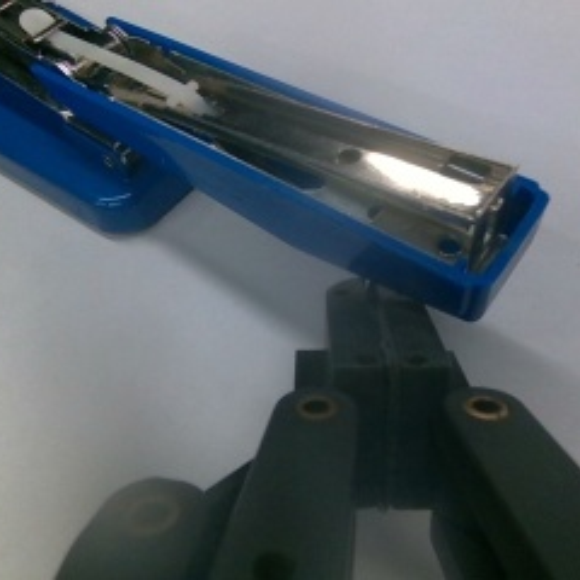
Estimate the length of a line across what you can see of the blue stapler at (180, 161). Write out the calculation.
Actual size ≈ 4.2 cm
Endpoints: (159, 219), (219, 58)
Size in pixels = √((219 − 159)² + (219 − 58)²) = 172 px
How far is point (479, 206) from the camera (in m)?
0.08
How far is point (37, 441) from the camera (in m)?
0.11
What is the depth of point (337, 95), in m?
0.16
